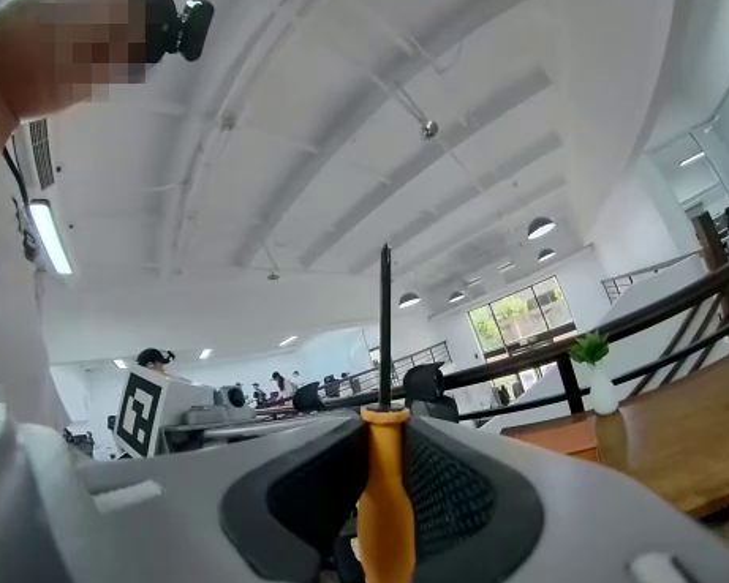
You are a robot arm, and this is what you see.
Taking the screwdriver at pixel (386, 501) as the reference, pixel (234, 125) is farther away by 1.74m.
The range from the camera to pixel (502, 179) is 4.00m.
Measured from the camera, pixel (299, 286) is 5.71m away.
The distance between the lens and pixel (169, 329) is 3.97m.
